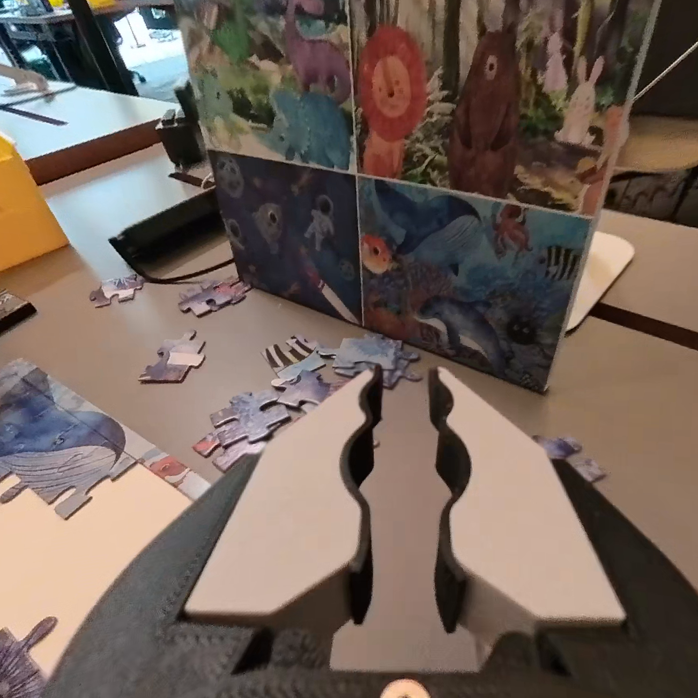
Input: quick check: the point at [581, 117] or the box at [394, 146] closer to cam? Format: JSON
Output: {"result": "point at [581, 117]"}
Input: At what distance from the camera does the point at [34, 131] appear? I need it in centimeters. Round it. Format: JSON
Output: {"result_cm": 90}
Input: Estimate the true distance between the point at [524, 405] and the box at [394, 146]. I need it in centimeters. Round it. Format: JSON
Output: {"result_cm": 18}
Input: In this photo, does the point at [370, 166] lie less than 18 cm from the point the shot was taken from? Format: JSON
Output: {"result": false}
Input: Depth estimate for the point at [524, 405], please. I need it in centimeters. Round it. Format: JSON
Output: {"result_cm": 27}
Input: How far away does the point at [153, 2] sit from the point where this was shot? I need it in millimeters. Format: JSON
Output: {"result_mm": 2673}
